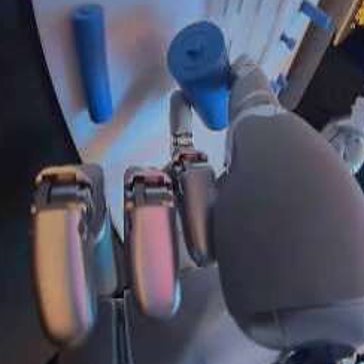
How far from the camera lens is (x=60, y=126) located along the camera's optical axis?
0.11 meters

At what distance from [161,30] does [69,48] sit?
0.188 feet

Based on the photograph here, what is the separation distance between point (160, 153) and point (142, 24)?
11.1 centimetres

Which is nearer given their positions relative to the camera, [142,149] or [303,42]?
[142,149]

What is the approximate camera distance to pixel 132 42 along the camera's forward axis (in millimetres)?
105

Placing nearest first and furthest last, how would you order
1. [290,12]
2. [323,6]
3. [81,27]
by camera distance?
[81,27]
[290,12]
[323,6]

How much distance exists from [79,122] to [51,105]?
2.1 cm

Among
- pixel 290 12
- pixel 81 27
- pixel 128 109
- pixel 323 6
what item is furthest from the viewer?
pixel 323 6

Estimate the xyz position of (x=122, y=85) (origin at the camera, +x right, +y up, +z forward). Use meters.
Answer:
(-0.039, 0.048, 0.121)

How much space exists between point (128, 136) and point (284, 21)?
211mm

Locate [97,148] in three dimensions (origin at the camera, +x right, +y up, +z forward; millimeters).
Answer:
(-61, 18, 140)

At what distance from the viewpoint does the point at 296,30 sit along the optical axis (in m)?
0.23

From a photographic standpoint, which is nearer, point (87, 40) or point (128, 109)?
point (87, 40)

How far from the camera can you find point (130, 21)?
9.5 cm

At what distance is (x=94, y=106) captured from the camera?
0.10 m

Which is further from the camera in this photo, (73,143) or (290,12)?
(290,12)

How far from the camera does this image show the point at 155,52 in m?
0.12

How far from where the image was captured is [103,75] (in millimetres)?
91

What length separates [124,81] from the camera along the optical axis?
120 millimetres

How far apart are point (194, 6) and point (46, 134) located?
11.5 cm

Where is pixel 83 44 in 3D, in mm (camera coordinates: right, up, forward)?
(-47, 46, 76)

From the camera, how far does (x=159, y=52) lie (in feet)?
0.40
